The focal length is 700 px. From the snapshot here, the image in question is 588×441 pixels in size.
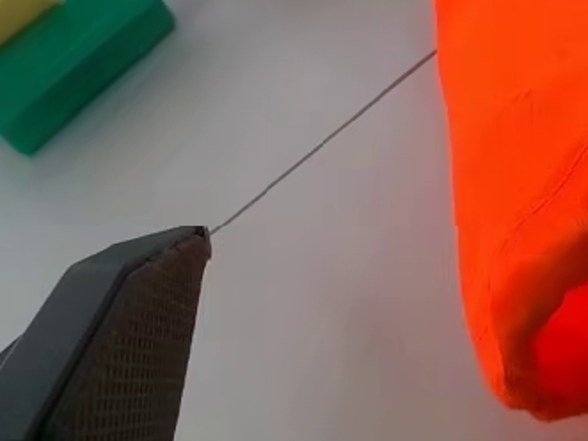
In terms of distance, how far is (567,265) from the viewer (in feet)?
0.259

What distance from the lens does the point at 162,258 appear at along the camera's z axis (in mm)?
88

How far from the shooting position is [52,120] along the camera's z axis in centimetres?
36.7

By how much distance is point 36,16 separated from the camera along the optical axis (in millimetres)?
342

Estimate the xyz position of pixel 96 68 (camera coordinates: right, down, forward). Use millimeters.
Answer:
(-99, -77, 367)

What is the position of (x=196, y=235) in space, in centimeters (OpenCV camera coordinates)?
(-1.4, 0.2, 10.2)

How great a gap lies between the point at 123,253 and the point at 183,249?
10mm

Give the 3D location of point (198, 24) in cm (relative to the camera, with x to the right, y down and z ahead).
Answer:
(-5.1, -10.6, 38.2)

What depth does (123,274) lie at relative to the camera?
0.078 metres

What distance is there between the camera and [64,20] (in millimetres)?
343

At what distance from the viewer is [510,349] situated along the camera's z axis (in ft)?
0.281

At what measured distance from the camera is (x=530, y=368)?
0.088 m

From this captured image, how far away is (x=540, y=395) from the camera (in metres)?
0.092

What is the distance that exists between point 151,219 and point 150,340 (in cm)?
18.1
